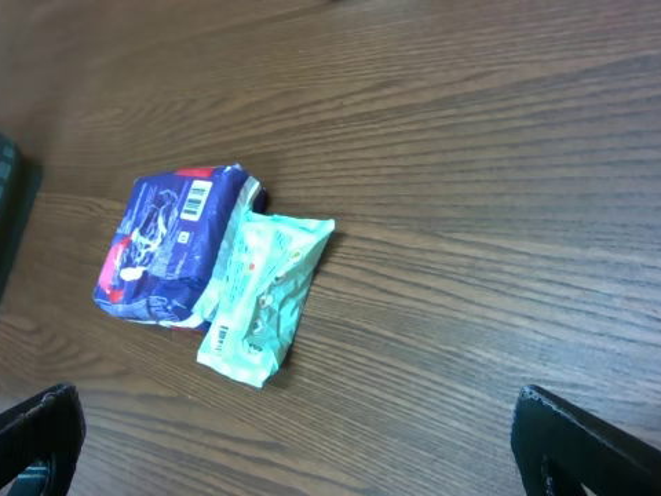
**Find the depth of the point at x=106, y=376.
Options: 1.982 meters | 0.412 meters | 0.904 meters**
0.412 meters

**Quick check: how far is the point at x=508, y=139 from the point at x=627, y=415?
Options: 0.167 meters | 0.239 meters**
0.167 meters

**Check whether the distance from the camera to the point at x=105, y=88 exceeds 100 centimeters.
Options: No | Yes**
No

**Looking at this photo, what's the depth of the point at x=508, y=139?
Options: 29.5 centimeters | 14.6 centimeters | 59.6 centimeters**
29.5 centimeters

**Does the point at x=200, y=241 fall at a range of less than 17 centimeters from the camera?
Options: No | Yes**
No

